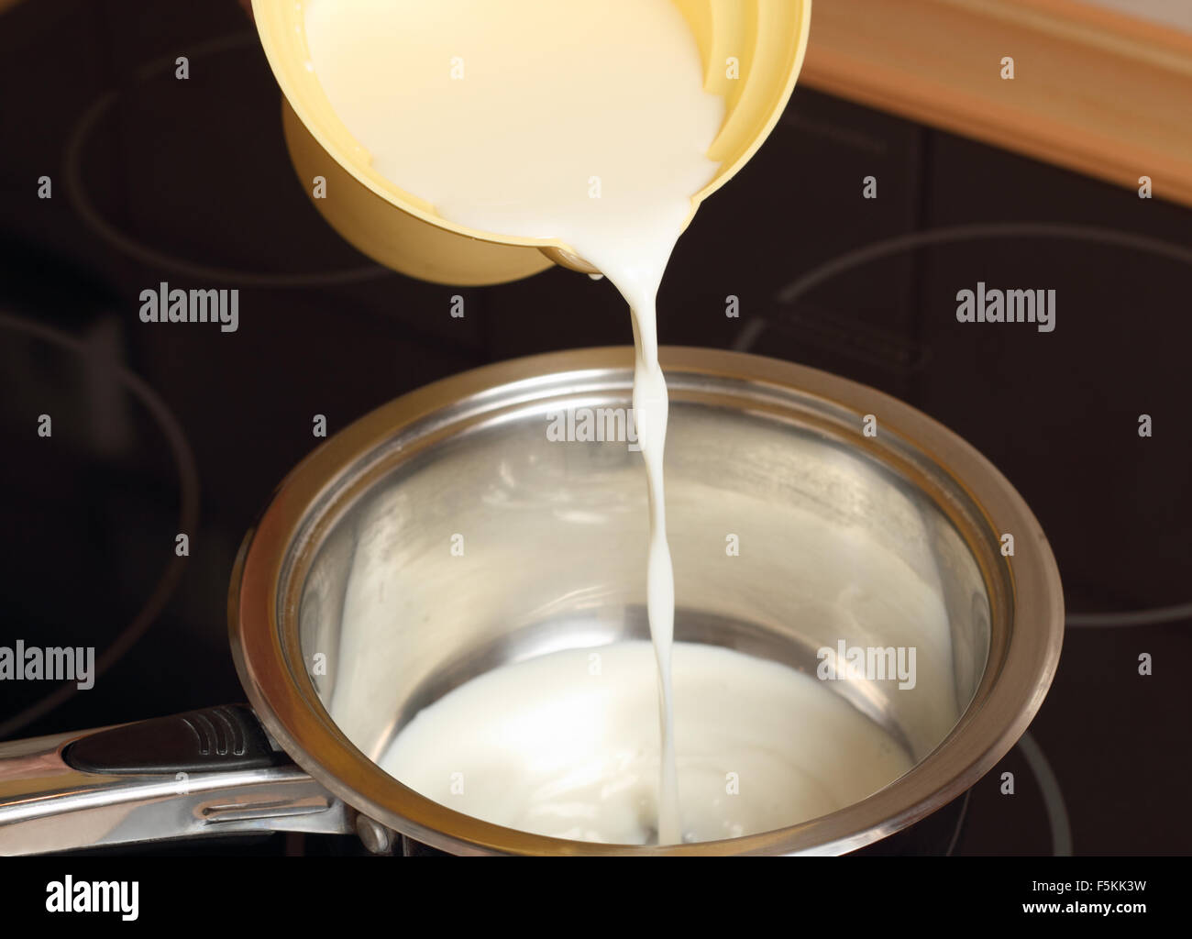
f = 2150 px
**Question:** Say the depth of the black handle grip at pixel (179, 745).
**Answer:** 43.7 centimeters

